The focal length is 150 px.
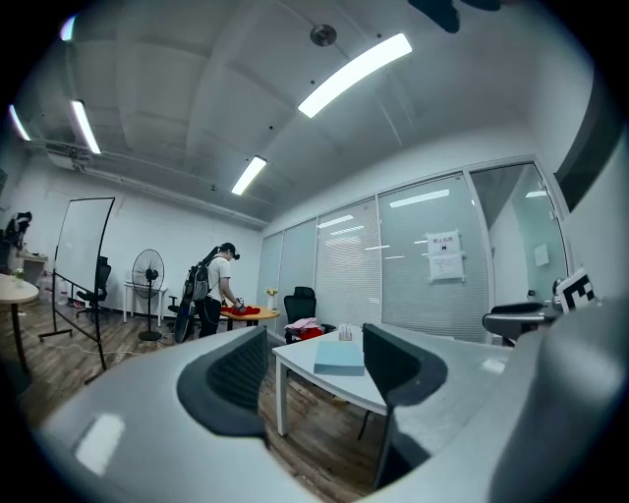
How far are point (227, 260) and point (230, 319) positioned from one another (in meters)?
1.06

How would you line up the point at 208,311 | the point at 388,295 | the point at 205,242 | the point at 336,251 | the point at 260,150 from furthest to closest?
the point at 205,242
the point at 260,150
the point at 336,251
the point at 388,295
the point at 208,311

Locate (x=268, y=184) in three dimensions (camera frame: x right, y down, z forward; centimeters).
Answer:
(-122.2, -177.2, 346.6)

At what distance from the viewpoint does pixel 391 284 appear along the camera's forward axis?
1.51 metres

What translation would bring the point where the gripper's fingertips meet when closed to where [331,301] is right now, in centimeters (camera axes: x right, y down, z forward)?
(19.8, 61.2, 191.7)

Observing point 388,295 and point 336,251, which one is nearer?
point 388,295

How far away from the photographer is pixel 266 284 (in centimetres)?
339.2

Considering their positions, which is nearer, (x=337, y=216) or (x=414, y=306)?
(x=414, y=306)

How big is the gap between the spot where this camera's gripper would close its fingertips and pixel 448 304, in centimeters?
160.5

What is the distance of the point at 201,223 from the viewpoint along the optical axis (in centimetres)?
306.7

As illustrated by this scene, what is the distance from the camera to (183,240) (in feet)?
8.91

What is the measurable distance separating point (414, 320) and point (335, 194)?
6.890 ft

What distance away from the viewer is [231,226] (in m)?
3.59

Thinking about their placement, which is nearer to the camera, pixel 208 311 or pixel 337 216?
pixel 208 311

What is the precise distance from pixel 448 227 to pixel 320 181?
2253mm

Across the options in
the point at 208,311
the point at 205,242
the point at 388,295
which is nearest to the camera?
the point at 208,311

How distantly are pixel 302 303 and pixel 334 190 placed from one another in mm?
1879

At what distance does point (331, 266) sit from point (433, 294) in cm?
133.5

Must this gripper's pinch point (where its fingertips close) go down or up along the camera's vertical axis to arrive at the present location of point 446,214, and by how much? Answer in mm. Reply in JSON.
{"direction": "up", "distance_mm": 455}

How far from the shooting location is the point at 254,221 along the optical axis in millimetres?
3649

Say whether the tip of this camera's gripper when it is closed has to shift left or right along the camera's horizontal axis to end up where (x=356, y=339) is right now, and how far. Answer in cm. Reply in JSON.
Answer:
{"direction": "right", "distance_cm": 30.5}

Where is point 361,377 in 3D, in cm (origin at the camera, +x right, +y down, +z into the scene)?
(20.0, 56.2, 54.3)

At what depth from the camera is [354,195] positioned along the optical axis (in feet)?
6.79

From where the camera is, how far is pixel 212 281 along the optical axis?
1.29 meters

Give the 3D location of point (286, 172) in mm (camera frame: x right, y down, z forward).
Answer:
(-688, -1841, 3066)

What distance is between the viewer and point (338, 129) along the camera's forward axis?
1974 mm

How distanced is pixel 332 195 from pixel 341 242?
0.86 metres
